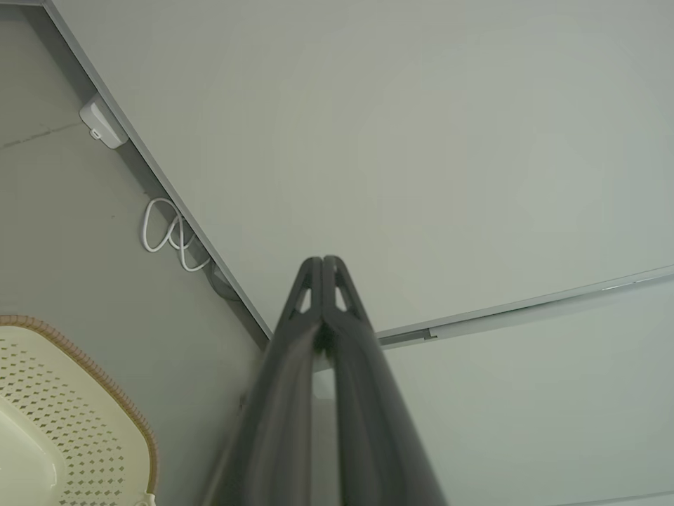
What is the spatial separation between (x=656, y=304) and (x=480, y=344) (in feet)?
1.352

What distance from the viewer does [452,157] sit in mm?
653

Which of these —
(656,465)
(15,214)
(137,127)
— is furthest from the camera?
(656,465)

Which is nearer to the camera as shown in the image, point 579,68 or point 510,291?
point 579,68

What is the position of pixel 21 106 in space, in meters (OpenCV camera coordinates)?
(-0.524, -0.243, 0.530)

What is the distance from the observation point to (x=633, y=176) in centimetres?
64.7

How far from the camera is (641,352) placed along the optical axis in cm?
87.7

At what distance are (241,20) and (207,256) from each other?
22.11 inches

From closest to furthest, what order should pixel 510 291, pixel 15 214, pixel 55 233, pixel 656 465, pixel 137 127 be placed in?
pixel 15 214
pixel 55 233
pixel 137 127
pixel 510 291
pixel 656 465

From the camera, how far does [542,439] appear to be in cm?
112.2

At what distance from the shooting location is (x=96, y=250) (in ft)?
1.969

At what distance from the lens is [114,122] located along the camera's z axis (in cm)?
66.2

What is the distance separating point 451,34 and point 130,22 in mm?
543

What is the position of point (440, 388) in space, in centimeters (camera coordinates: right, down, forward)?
(30.9, 40.4, 103.0)

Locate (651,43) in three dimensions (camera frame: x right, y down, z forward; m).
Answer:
(0.513, -0.341, 0.523)

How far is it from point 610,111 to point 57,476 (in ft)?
3.352

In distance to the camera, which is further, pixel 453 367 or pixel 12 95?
pixel 453 367

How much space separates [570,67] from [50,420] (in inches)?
36.55

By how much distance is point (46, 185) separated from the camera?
21.34 inches

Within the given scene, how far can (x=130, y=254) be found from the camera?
67.0 cm

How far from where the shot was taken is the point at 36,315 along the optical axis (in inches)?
18.92

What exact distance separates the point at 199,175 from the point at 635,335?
43.73 inches

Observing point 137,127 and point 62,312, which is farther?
point 137,127
